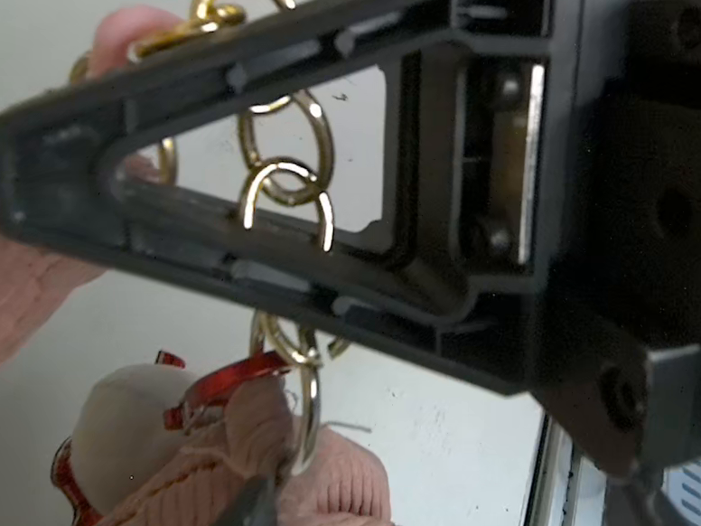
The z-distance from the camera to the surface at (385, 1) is 78 mm.
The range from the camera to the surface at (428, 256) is 101 mm.
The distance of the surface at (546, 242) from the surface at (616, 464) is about 30 mm.
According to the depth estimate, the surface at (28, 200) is 85 mm from the camera.
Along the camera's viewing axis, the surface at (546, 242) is 88 mm out.
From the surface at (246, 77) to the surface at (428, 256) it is 40 mm.
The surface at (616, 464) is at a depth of 84 mm.
